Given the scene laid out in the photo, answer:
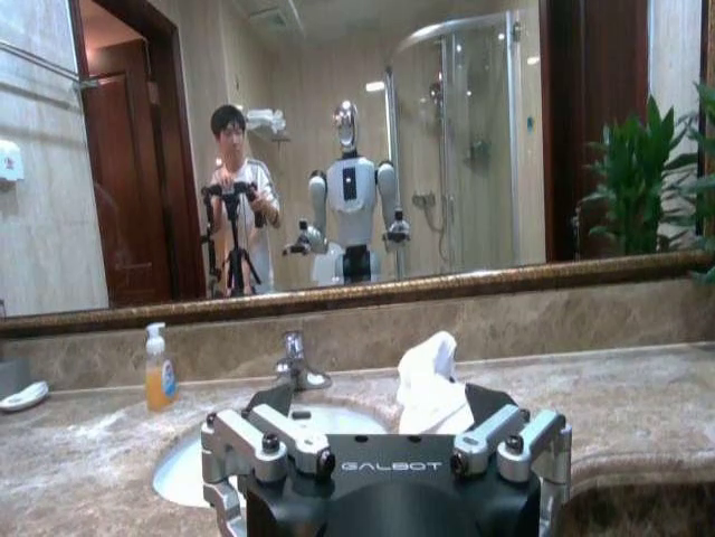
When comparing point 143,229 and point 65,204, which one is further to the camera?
point 143,229

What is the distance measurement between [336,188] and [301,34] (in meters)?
1.648

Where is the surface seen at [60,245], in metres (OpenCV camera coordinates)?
(-1.257, -0.084, 1.492)

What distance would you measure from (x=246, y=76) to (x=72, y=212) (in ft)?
5.083

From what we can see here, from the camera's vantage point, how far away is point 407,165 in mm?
3301

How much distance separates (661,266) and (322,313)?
0.844 metres

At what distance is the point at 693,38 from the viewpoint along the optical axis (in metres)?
1.029

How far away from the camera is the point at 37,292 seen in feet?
4.550

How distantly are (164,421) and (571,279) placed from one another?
3.323 feet

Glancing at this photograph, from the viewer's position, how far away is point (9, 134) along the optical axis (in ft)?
4.374

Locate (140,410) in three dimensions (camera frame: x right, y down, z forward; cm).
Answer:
(-56.6, 26.2, 91.2)

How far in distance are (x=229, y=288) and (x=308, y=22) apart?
185.3 cm

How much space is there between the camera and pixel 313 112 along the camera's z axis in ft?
11.175

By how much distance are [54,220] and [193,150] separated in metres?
1.117

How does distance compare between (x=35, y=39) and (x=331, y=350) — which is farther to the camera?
(x=35, y=39)

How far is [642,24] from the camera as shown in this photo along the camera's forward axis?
1172 millimetres

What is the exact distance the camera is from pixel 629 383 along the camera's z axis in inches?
29.38

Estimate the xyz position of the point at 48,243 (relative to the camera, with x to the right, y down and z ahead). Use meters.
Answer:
(-1.262, -0.087, 1.440)

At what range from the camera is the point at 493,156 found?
3.144 m

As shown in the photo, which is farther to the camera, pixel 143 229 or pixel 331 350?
pixel 143 229

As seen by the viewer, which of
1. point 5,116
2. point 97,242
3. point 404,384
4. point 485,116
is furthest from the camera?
point 485,116

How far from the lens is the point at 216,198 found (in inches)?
82.63

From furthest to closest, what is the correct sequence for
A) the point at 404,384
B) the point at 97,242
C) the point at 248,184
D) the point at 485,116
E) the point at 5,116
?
the point at 485,116
the point at 248,184
the point at 97,242
the point at 5,116
the point at 404,384
